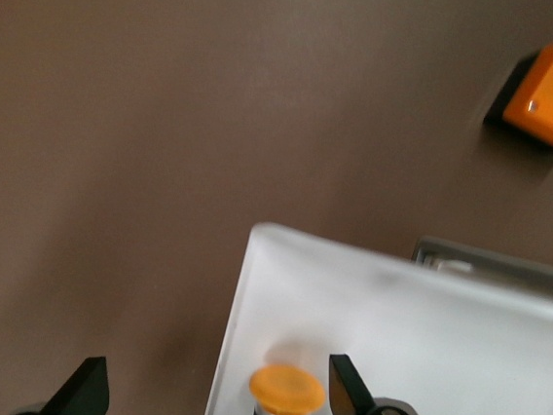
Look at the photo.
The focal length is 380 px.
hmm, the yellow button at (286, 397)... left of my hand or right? Right.
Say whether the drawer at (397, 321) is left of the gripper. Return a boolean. False
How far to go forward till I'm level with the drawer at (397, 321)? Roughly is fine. About 0.03 meters.
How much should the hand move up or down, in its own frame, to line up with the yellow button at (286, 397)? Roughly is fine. Down 0.03 meters.
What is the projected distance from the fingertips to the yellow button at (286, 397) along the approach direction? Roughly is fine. About 0.02 meters.
